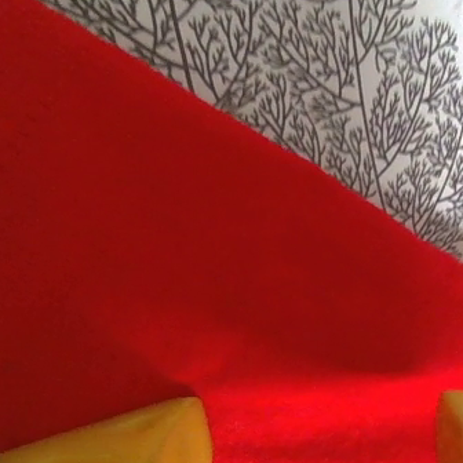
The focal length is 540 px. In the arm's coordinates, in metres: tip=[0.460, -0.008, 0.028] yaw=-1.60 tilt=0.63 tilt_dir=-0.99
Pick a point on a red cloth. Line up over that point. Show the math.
Red cloth: pixel (90, 250)
Spot straight below the gripper: (293, 397)
Gap right in the picture ~ -0.035 m
Gap up in the picture ~ 0.032 m
Picture right, in the arm's axes = (cos(yaw), sin(yaw)) = (cos(-1.60), sin(-1.60)) = (-0.029, -1.000)
Picture up, in the arm's axes = (-sin(yaw), cos(yaw)) = (1.000, -0.029)
Move = gap right * picture right + gap up * picture up = -0.035 * (-0.029, -1.000) + 0.032 * (1.000, -0.029) = (0.033, 0.034) m
Goal = tip + move = (0.460, -0.008) + (0.033, 0.034) = (0.493, 0.026) m
Length of the move = sqrt(0.033**2 + 0.034**2) = 0.047 m
Lined up already (within 0.02 m)? 0.047 >= 0.02, so no
